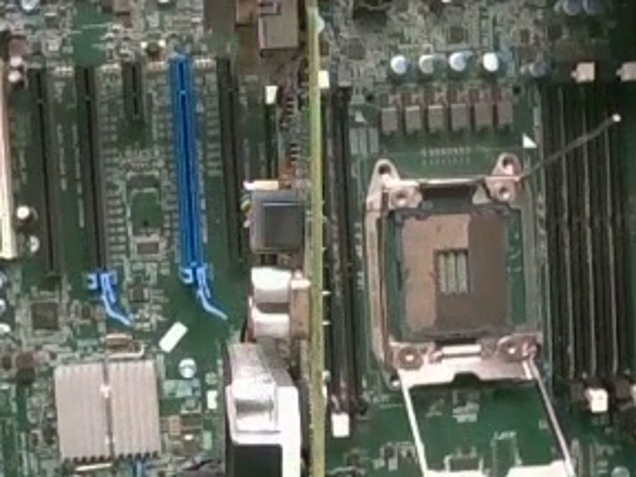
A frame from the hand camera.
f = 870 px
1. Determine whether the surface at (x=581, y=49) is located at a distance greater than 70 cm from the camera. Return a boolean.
false
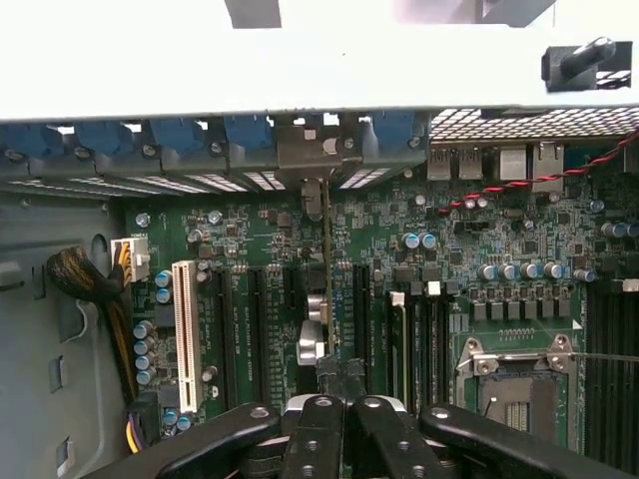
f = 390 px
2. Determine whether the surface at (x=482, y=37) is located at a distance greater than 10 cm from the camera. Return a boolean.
false
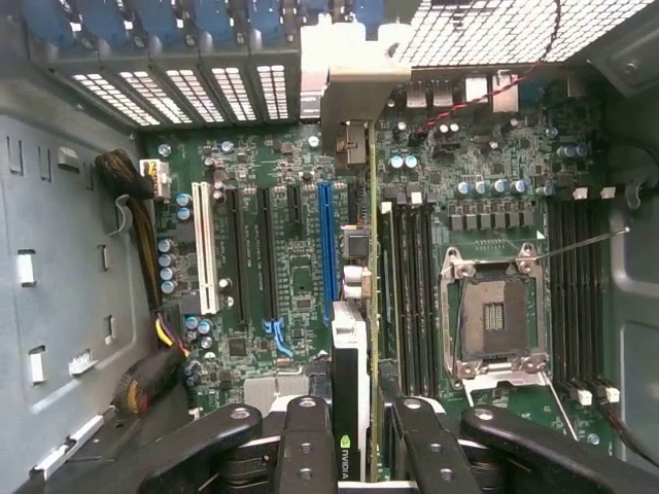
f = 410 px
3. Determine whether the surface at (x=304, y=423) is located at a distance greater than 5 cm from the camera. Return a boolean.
true
